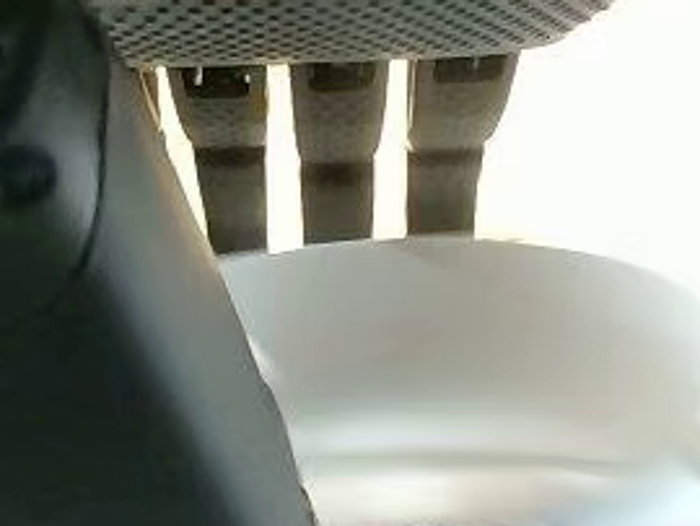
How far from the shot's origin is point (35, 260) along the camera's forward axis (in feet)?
0.158

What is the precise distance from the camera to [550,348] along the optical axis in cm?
16.3

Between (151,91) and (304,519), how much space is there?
6.7 centimetres

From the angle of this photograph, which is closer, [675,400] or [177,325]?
[177,325]

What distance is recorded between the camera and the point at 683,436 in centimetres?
18.2

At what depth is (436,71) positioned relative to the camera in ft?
0.429

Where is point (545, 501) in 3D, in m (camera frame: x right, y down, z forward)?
(0.046, 0.056, 0.182)

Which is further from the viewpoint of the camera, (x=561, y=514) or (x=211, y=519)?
(x=561, y=514)

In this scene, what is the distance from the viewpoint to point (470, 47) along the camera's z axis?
3.44 inches

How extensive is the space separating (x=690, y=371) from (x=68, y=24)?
16.2 centimetres

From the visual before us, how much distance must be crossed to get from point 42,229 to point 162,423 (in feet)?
0.056

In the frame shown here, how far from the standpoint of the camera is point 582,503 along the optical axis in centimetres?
18.2

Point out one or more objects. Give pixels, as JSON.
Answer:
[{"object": "plate", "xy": [486, 338]}]

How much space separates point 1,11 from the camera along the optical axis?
0.163ft

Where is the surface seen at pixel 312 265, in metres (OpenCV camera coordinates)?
(-0.007, 0.001, 0.144)

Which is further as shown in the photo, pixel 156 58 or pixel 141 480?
pixel 156 58

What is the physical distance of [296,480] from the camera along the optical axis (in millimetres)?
77

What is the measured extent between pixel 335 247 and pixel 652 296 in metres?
0.071
